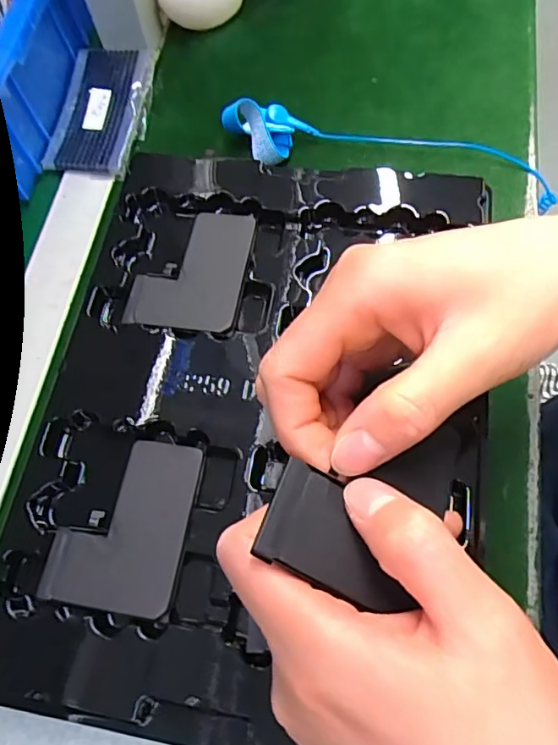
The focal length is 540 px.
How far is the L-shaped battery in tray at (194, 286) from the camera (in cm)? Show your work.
Endpoints: (122, 322), (254, 218)
True size ≈ 9.3 cm
Size in pixels = √((254 − 122)² + (322 − 218)²) = 168 px
Distance = focal length × true size ÷ size in pixels = 540 × 9.3 ÷ 168 = 29.9 cm
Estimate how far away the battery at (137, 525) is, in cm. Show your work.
Endpoints: (141, 441), (101, 612)
True size ≈ 8.1 cm
Size in pixels = √((141 − 101)² + (612 − 441)²) = 176 px
Distance = focal length × true size ÷ size in pixels = 540 × 8.1 ÷ 176 = 24.9 cm
